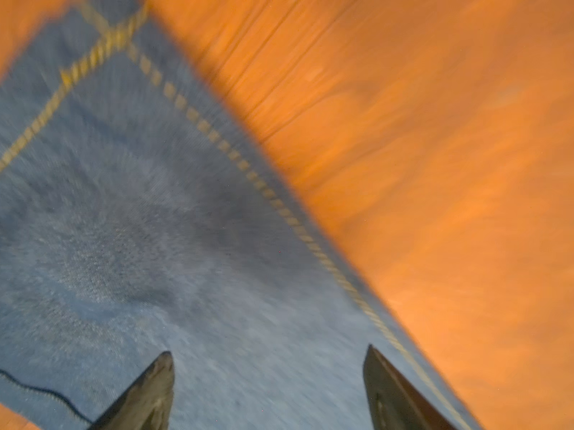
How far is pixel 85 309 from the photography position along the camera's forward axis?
99 mm

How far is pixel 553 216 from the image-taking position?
0.381ft

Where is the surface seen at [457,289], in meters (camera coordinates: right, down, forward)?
(0.081, 0.034, 0.121)

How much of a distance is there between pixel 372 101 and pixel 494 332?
0.130 meters

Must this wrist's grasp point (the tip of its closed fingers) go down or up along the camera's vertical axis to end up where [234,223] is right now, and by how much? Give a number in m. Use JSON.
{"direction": "up", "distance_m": 0.050}

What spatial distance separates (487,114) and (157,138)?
0.409ft

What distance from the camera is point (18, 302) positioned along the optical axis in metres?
0.094

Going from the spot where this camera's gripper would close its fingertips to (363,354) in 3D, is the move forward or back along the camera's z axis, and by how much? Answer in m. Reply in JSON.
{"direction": "forward", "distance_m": 0.033}

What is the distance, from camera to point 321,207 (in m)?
0.101

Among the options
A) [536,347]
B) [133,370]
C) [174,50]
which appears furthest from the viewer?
[536,347]

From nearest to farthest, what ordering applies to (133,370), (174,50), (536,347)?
(174,50) < (133,370) < (536,347)

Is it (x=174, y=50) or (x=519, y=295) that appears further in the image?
(x=519, y=295)

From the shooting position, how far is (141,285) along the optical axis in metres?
0.099

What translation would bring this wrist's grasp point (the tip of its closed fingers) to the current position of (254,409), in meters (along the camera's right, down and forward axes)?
(-0.011, 0.046, 0.035)

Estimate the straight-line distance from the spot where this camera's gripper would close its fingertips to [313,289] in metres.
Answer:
0.034

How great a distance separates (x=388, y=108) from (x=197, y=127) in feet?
0.232

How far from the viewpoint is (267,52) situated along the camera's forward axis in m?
0.083

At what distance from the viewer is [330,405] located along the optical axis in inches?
5.24

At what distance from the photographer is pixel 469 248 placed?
4.54 inches

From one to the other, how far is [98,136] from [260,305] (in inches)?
3.54

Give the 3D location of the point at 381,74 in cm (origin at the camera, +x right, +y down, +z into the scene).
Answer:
(3.3, -4.7, 9.0)

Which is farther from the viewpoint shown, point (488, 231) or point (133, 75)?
point (488, 231)

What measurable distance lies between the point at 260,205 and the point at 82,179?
67 millimetres

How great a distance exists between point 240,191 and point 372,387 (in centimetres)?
8.3

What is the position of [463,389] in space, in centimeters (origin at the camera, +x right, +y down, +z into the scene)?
(10.0, 9.3, 14.1)

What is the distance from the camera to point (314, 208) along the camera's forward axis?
10.0 centimetres
